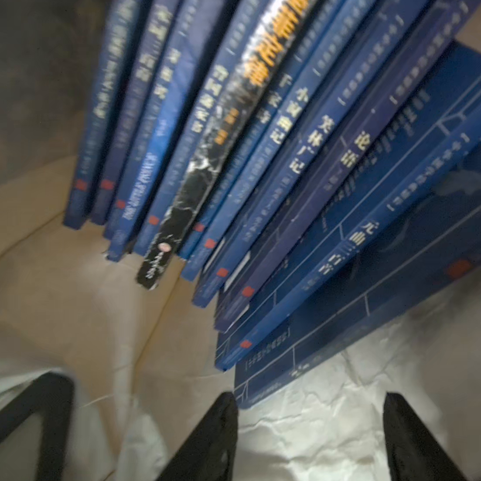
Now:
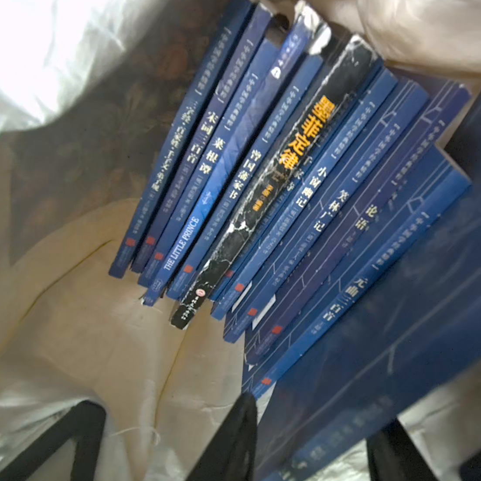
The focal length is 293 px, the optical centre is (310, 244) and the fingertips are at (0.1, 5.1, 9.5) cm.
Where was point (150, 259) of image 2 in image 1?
[111, 208]
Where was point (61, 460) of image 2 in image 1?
[26, 436]
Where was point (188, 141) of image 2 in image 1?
[134, 48]
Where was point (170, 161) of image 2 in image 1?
[114, 77]
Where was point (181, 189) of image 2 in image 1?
[135, 118]
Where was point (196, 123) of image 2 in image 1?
[142, 22]
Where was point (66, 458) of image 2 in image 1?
[32, 433]
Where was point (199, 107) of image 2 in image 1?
out of view
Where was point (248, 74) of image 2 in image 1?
out of view
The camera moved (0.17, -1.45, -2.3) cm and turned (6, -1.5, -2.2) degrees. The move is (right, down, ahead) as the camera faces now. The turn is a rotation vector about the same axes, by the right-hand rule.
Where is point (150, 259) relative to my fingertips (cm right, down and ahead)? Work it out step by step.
In image 1: (111, 208)
Lens distortion: small, but non-square pixels can throw off triangulation
Estimated depth ≈ 18.5 cm
Right of the camera = (x − centre x) × depth ÷ focal length = (150 − 310) × 18.5 ÷ 293 = -10.1 cm
Down from the camera = (y − centre y) × depth ÷ focal length = (259 − 244) × 18.5 ÷ 293 = 0.9 cm
Offset = (right, down, depth) − fingertips = (-10.1, 0.9, 18.5) − (0.1, 5.1, 9.5) = (-10.2, -4.2, 9.0) cm
Between the fingers? no
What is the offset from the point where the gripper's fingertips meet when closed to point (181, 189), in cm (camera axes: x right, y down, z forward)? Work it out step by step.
In image 1: (135, 118)
Lens distortion: small
Without the rotation = (135, 118) rotated by (-6, 1.5, 2.2) degrees = (156, 148)
Parallax in y = 148 − 189 = -41 px
Pixels from centre = 148 − 244 = -96 px
Depth = (focal length × move down − pixels from centre × move ahead) ÷ parallax = (293 × (-1.45) − (-96) × (-2.3)) ÷ (-41) = (-424.85 − 220.8) ÷ (-41) = -645.65 ÷ (-41) = 15.7 cm
Right of the camera ≈ -6.9 cm
Down from the camera ≈ -2.8 cm
Offset = (right, down, depth) − fingertips = (-6.9, -2.8, 15.7) − (0.1, 5.1, 9.5) = (-7.0, -7.9, 6.2) cm
Between the fingers? no
